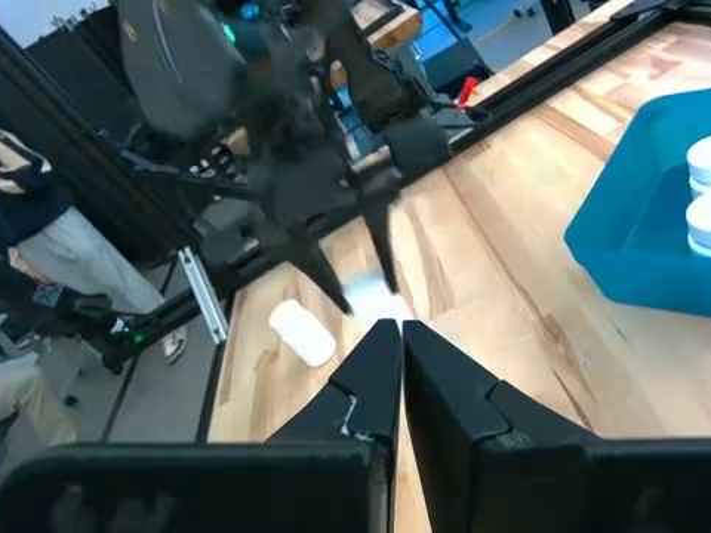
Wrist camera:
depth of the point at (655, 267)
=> The camera is 12.1 in from the point at (655, 267).
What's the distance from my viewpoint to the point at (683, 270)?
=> The camera is 11.6 in from the point at (683, 270).
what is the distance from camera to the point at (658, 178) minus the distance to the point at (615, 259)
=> Roughly 4.2 in.
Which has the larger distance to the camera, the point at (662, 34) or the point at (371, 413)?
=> My answer is the point at (662, 34).
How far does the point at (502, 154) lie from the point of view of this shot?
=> 24.4 in from the camera.
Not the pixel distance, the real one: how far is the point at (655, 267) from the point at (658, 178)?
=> Just about 6.7 in.
